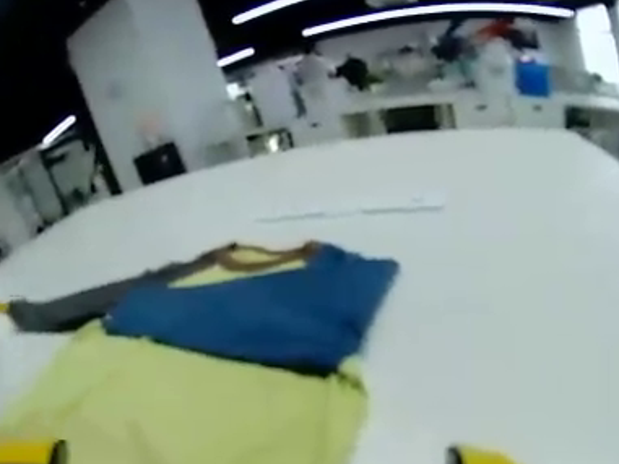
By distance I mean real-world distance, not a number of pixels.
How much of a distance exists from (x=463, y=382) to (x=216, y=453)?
16.5cm

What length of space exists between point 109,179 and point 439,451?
3714mm

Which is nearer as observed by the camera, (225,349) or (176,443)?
(176,443)

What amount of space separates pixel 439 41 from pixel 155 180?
5462 millimetres

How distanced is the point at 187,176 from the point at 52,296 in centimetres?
88.2

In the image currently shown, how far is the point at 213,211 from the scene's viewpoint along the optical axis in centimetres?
69.8

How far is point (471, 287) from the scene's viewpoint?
277 millimetres

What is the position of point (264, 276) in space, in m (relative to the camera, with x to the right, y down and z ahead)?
(-0.049, 0.049, 0.368)

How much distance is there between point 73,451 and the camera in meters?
0.17

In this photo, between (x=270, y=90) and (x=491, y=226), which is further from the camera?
(x=270, y=90)

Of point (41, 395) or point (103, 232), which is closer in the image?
point (41, 395)

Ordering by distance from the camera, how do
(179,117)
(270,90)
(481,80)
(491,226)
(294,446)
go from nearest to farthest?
(294,446)
(491,226)
(481,80)
(270,90)
(179,117)

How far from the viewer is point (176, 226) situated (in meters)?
0.68

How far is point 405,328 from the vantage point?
0.822 ft

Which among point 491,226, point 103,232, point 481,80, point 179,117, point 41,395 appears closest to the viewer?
point 41,395

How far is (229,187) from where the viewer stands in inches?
34.11

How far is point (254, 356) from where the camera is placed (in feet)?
0.81

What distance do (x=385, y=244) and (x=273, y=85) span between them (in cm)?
232.5

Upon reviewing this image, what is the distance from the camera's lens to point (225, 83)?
3284mm

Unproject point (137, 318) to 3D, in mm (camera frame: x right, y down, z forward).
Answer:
(-195, 96, 342)

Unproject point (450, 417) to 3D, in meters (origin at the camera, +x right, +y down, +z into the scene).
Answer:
(0.089, 0.104, 0.168)

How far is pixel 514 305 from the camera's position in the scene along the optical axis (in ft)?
0.79

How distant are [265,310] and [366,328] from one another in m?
0.10
